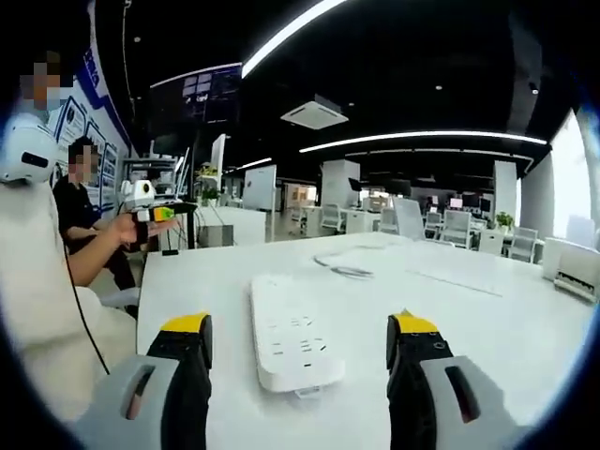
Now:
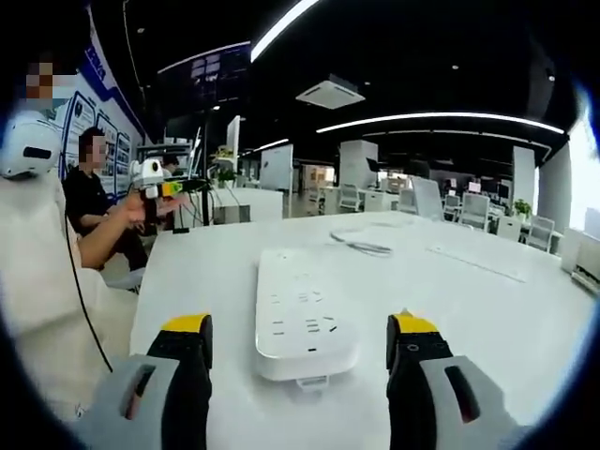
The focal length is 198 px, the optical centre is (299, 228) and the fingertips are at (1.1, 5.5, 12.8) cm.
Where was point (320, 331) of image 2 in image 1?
[312, 350]
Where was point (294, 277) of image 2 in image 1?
[285, 303]
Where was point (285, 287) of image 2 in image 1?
[278, 312]
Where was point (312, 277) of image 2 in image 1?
[301, 303]
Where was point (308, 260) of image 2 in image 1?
[296, 286]
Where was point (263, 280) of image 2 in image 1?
[258, 306]
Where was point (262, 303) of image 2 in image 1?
[258, 327]
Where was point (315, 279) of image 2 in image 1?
[304, 305]
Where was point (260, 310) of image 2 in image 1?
[258, 333]
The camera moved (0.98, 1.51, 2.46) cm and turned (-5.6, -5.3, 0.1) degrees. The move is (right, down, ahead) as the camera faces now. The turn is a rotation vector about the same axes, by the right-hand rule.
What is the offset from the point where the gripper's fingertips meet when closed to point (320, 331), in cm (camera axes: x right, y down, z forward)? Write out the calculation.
Same point in image 1: (312, 350)
Lens distortion: noticeable, but triangulation still works here
With the camera's turn undone = (312, 350) rotated by (5.6, 5.3, -0.1) degrees = (330, 326)
Parallax in x = 330 - 320 = 10 px
Pixels from centre = 330 - 299 = 31 px
Depth = (focal length * move right - pixels from centre * move ahead) / parallax = (198 * 0.98 - 31 * 2.46) / 10 = (194.04 - 76.26) / 10 = 117.78 / 10 = 11.8 cm
Right of the camera ≈ 1.4 cm
Down from the camera ≈ 6.8 cm
Offset = (right, down, depth) - fingertips = (1.4, 6.8, 11.8) - (1.1, 5.5, 12.8) = (0.3, 1.3, -1.0) cm
Would the fingertips close on that exact spot? maybe
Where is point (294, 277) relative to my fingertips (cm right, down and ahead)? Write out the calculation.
Same point in image 1: (285, 303)
Lens distortion: too large to triangulate
Depth by eye ≈ 21.2 cm
Right of the camera = (x - centre x) * depth / focal length = (294 - 299) * 21.2 / 198 = -0.5 cm
Down from the camera = (y - centre y) * depth / focal length = (277 - 228) * 21.2 / 198 = 5.2 cm
Offset = (right, down, depth) - fingertips = (-0.5, 5.2, 21.2) - (1.1, 5.5, 12.8) = (-1.6, -0.3, 8.4) cm
Would the fingertips close on that exact spot? no
